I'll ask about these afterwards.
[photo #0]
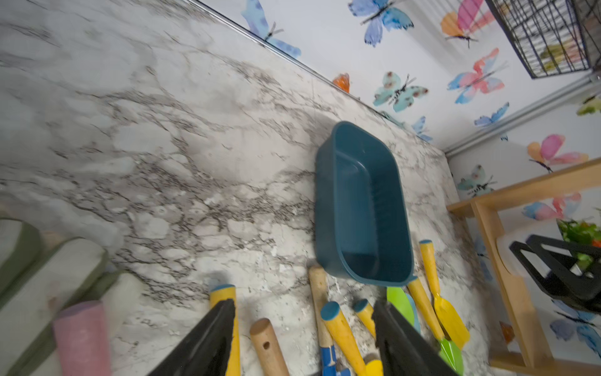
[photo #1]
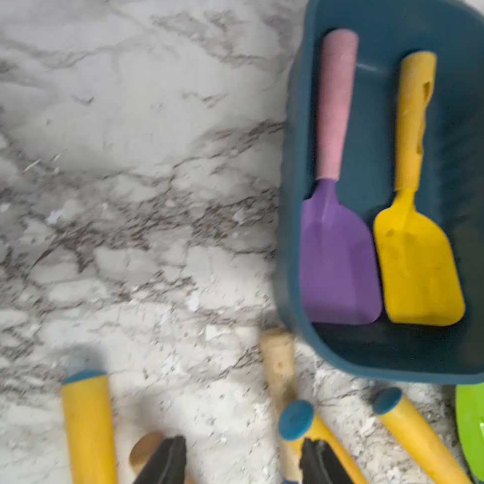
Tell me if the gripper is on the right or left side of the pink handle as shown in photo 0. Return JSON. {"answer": "right"}
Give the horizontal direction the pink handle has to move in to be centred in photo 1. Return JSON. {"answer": "left"}
